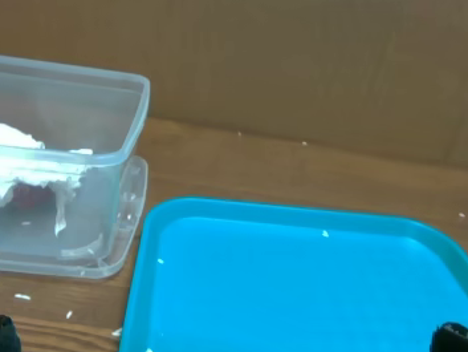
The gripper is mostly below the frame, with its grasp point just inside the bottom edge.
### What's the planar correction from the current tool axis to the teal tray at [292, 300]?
5.1 cm to the right, 15.6 cm down

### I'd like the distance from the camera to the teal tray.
33.8 cm

